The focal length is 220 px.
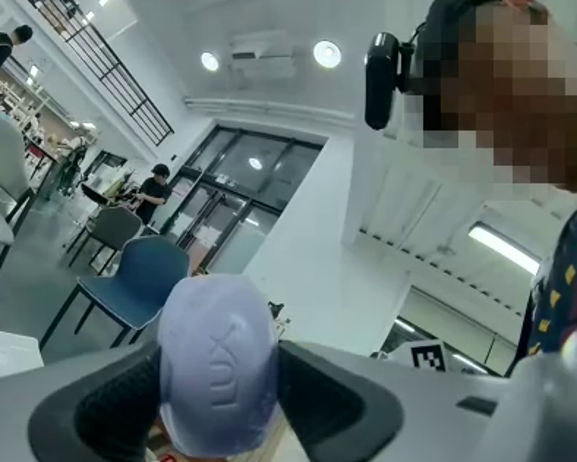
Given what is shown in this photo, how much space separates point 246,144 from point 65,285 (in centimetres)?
524.2

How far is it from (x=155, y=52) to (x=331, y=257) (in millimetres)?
6735

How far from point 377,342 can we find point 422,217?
1758 mm

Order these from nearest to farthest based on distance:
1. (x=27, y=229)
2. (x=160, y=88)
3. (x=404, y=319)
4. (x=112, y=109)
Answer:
(x=27, y=229) → (x=404, y=319) → (x=112, y=109) → (x=160, y=88)

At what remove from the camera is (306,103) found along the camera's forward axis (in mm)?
5027

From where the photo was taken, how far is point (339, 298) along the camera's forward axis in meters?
3.342

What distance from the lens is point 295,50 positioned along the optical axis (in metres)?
3.947

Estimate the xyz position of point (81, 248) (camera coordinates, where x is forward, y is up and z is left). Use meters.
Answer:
(1.481, -0.166, 1.925)

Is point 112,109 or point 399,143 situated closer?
point 399,143

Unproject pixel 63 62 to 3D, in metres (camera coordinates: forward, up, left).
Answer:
(2.393, 3.799, 4.382)

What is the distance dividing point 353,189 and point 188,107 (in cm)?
630.2

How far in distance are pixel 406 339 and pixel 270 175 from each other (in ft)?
13.112

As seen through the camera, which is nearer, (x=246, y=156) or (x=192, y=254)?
(x=192, y=254)

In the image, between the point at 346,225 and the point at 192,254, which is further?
the point at 192,254

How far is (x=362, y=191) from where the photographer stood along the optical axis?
2471 millimetres

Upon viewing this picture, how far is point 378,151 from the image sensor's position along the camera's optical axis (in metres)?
1.891

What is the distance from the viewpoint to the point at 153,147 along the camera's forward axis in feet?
17.676

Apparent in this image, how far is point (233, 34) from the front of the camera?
3985mm

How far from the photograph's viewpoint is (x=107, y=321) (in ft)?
4.003

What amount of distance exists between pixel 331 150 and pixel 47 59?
257.39 inches

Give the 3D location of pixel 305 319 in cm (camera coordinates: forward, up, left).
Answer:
(326.7, -130.8, -29.2)

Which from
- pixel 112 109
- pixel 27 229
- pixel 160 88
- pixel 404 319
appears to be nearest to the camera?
pixel 27 229

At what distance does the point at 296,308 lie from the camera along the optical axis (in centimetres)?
334.5
